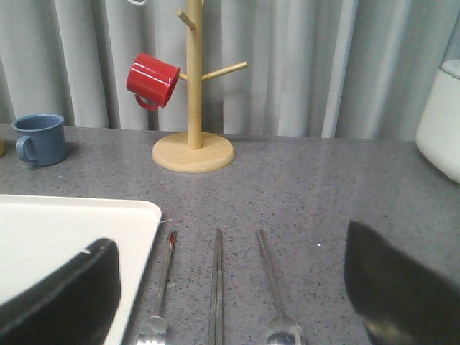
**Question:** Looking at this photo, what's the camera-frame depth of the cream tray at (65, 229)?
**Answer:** 444mm

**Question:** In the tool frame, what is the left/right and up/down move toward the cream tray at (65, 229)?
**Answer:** left 207mm / down 161mm

